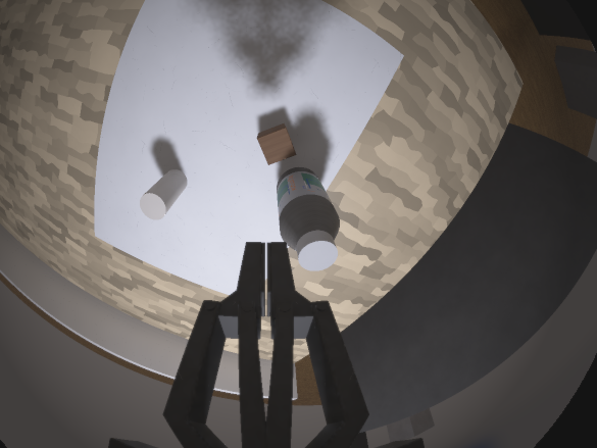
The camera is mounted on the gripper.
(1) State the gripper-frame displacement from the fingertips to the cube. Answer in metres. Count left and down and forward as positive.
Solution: [-0.009, -0.029, +0.121]
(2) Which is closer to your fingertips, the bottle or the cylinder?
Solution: bottle
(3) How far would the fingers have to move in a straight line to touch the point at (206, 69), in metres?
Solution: 0.200
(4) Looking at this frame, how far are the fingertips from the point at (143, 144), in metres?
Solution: 0.217
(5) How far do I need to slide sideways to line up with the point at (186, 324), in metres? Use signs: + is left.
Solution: +0.180
